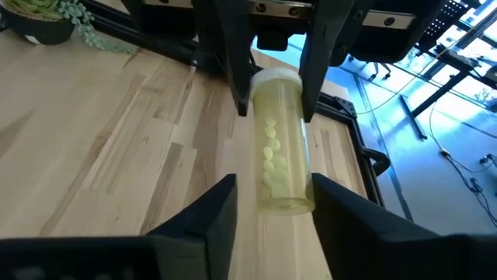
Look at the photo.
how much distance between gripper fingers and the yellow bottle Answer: 1.2 cm
